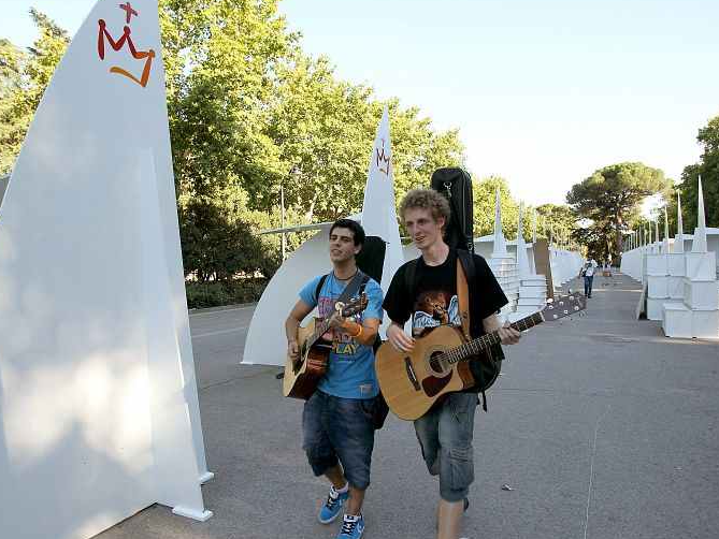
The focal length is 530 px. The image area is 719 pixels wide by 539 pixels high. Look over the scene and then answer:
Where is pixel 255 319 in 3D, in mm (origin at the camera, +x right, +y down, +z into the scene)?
(-1670, 801, 8438)

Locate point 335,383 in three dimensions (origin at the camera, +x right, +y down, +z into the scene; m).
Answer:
(-0.14, 0.65, 3.02)

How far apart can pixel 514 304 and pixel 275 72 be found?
13955mm

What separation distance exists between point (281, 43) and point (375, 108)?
10.7 m

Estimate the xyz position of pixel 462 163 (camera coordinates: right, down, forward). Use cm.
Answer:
(161, -166, 833)

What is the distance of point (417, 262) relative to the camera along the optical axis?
2844 millimetres

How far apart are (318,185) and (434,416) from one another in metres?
26.2

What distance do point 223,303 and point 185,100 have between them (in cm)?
863

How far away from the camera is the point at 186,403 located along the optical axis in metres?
3.53

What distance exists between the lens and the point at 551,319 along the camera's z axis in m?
2.86

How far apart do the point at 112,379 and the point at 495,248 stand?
1336 cm

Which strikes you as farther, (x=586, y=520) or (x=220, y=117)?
(x=220, y=117)

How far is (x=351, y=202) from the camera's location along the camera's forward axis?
94.6ft

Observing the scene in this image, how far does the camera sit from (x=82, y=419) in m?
3.13

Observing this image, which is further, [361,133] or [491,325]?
[361,133]

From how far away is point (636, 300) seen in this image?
2262 centimetres

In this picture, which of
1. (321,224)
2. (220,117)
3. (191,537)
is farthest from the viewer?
(220,117)

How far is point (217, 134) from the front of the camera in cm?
1956

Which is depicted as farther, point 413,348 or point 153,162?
point 153,162

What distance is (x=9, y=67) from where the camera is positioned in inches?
1284

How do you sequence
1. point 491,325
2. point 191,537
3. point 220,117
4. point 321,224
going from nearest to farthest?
point 491,325, point 191,537, point 321,224, point 220,117

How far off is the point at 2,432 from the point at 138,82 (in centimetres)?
233

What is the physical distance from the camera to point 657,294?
15137 mm
